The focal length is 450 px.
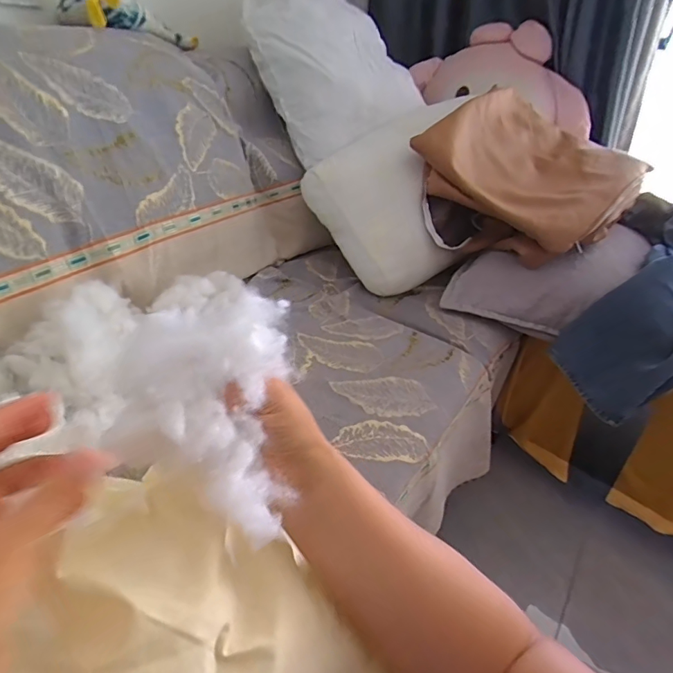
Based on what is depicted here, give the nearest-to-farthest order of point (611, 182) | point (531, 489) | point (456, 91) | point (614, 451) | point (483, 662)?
point (483, 662) < point (611, 182) < point (614, 451) < point (531, 489) < point (456, 91)

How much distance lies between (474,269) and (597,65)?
84.5 centimetres

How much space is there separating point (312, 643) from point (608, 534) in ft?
3.763

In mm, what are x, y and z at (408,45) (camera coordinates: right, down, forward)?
(287, -1167, 1802)

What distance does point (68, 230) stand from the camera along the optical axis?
0.752 m

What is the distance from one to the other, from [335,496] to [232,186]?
0.890 metres

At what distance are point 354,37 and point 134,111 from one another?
62.8 centimetres

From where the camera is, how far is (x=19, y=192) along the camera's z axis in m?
0.726

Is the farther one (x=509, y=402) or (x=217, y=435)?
(x=509, y=402)

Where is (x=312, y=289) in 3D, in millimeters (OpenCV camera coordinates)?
(-57, -111, 1065)

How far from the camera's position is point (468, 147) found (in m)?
1.057

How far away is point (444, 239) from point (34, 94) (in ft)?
2.779

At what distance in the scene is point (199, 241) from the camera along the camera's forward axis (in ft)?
3.079

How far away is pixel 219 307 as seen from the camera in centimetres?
83.3

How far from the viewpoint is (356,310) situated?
104.0 cm

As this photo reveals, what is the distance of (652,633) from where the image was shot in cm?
104.5

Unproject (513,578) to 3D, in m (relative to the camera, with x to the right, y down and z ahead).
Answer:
(0.417, 0.570, 1.059)

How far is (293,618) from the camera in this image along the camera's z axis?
28.7 cm

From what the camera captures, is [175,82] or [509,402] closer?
[175,82]

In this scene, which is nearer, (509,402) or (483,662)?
(483,662)

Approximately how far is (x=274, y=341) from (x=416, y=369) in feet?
2.041

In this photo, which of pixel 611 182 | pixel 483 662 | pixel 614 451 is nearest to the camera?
pixel 483 662

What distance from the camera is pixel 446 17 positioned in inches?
63.24
